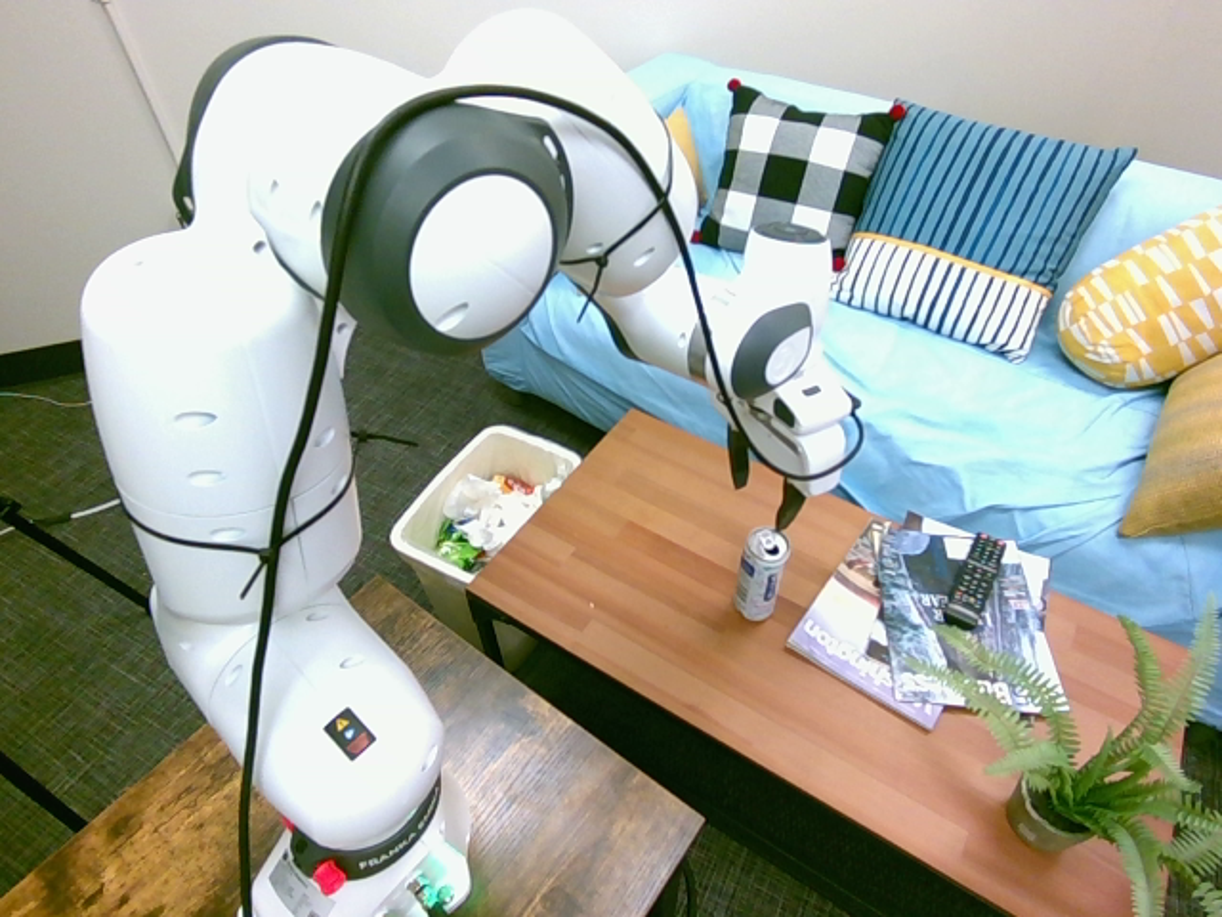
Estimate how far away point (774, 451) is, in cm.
81.6
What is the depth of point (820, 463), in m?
0.75
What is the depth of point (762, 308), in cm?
64.7
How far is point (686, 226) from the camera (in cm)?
47.7
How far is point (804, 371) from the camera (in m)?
0.75
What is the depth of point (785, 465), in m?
0.80
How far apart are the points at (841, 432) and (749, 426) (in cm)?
12.1
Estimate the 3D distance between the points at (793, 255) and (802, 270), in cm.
1.6
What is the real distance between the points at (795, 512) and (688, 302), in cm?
30.7
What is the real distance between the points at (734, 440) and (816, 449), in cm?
17.2
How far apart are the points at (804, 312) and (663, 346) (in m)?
0.13
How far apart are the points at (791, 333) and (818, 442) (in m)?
0.14
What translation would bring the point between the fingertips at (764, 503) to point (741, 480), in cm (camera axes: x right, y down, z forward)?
-2.4, -2.7, 2.0
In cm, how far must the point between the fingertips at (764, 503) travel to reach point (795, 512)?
5.8
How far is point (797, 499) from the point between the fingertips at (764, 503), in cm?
7.7
